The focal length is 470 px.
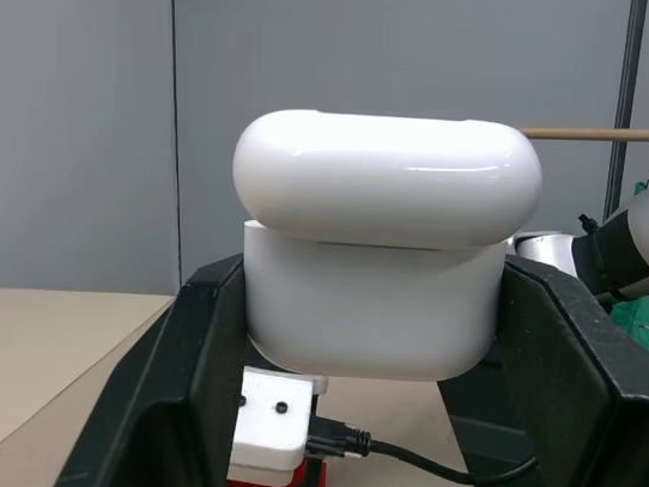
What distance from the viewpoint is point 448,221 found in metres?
0.074

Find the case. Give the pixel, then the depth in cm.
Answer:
[375,280], 8.6 cm

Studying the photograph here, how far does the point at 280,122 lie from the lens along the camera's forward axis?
77 millimetres

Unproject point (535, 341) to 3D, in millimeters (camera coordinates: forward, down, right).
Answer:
(76, 16, 34)

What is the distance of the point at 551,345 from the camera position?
0.070m

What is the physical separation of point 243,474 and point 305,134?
0.637 feet

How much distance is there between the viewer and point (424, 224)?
74 millimetres

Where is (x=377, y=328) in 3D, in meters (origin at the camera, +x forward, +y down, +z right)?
(0.088, 0.016, 0.010)

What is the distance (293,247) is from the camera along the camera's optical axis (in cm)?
8.6

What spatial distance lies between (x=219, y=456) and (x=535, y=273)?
60 millimetres

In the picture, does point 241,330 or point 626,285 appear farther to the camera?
point 626,285

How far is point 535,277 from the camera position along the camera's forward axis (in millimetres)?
81

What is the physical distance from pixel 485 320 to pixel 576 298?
19 mm

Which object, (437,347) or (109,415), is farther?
(437,347)

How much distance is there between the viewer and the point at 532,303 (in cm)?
7.9

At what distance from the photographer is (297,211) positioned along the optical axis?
2.95 inches

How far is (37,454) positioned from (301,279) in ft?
1.251

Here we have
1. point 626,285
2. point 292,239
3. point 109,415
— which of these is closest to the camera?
point 109,415
